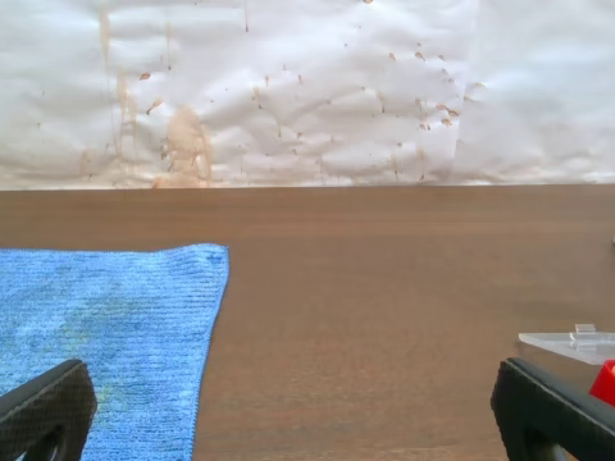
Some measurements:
What is the depth value of the cloth at 23,334? (Unit: cm)

33.0

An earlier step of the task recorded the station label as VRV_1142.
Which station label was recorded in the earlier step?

The recorded station label was VRV_1142.

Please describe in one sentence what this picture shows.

The picture shows a brown wooden surface with a blue cloth at the left, a clear plastic item and part of a red object at the right, a stained white covering behind, and two dark gripper fingers at the lower edges.

Pixel 472,99 is how far from the brown table at 369,295? (Unit: cm)

35.3

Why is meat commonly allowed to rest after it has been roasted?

Meat is rested after roasting so that it retains more of its juices when it is carved.

Is it the brown table at 369,295 or pixel 491,26 that's closer to the camera?

brown table at 369,295

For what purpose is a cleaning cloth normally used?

A cleaning cloth is normally used for wiping and drying surfaces.

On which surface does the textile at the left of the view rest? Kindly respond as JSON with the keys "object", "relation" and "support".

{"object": "blue cloth", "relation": "on", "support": "brown wooden surface"}

